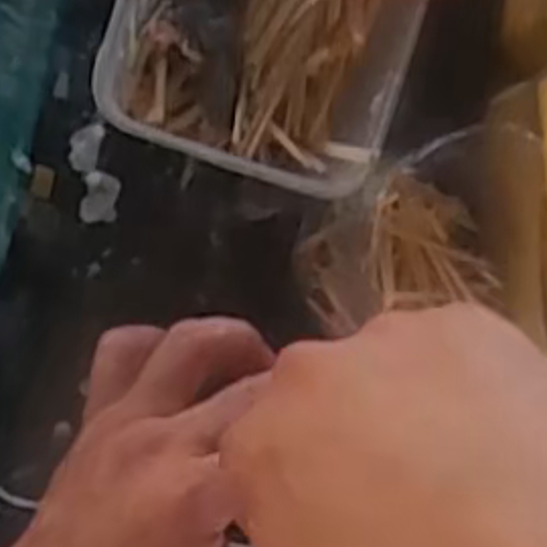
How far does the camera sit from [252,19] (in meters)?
0.474

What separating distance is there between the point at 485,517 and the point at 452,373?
0.046 m

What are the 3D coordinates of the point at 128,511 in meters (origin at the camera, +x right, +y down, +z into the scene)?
(-0.051, 0.084, 0.413)

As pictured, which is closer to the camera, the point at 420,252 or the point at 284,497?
the point at 284,497

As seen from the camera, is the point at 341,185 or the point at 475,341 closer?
the point at 475,341

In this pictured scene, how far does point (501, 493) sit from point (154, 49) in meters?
0.283

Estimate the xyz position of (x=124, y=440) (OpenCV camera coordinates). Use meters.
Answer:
(-0.054, 0.061, 0.429)

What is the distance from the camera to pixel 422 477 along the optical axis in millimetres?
272

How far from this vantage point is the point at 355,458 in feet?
0.939

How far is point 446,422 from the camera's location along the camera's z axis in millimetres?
281

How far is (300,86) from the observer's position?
0.487 metres

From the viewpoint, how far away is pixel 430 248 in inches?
20.38

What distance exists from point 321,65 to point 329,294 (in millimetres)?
97

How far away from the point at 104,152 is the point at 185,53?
2.66 inches

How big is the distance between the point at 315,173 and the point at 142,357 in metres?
0.103

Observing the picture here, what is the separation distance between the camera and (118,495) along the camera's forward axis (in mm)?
417

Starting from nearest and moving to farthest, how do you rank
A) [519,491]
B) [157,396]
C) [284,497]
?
[519,491] < [284,497] < [157,396]

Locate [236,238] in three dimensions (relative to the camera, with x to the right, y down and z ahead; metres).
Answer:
(-0.017, -0.016, 0.534)

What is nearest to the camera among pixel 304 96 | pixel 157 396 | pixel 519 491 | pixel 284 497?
pixel 519 491

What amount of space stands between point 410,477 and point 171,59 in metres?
0.265

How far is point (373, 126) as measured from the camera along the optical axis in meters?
0.475

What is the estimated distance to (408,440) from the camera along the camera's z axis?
0.281 metres

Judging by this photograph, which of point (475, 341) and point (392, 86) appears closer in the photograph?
point (475, 341)
